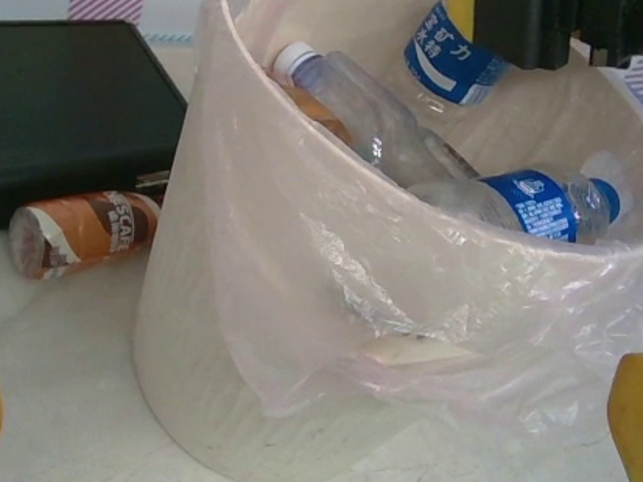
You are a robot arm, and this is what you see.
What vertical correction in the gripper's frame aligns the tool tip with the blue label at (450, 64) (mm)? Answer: 46 millimeters down.
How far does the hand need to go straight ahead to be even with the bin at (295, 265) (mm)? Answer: 137 millimeters.
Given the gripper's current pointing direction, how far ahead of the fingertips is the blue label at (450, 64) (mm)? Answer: 313 millimeters.
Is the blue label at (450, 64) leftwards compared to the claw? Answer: No.
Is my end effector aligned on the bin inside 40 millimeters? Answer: No.
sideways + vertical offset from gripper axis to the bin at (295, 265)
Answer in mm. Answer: 2 millimeters left and 75 millimeters down.
